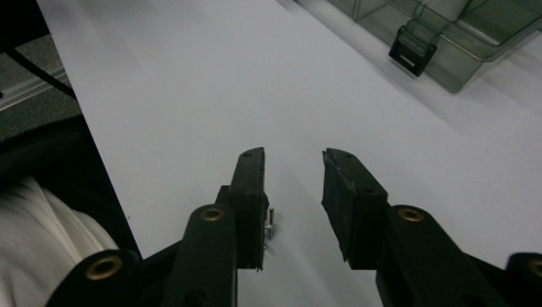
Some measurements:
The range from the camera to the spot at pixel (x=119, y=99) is 8.1 inches.
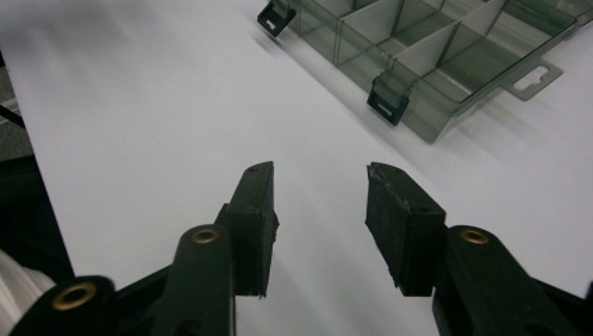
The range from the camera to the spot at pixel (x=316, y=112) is 8.6 inches.
